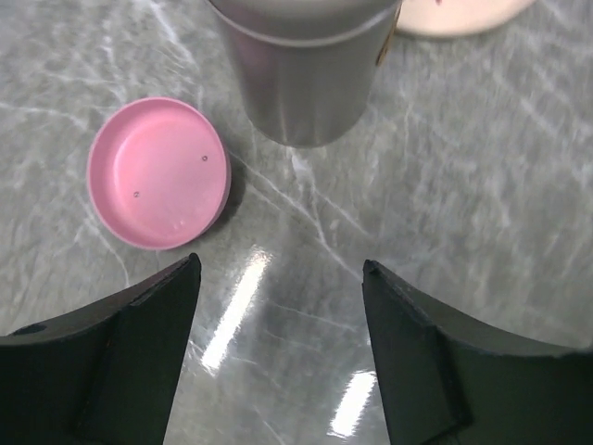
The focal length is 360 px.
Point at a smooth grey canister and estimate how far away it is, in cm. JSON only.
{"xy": [303, 56], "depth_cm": 17.2}
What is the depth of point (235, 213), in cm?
29.2
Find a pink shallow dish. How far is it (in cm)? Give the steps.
Location: (159, 169)
Edges: (93, 205), (220, 142)
Span in the image = sqrt((220 - 93)^2 + (205 - 142)^2) = 142 px
Actual span ≈ 10.8 cm
Depth = focal length * actual span / span in the image = 360 * 10.8 / 142 = 27.4 cm
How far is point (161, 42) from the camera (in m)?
0.314
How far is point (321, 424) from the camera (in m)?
0.270
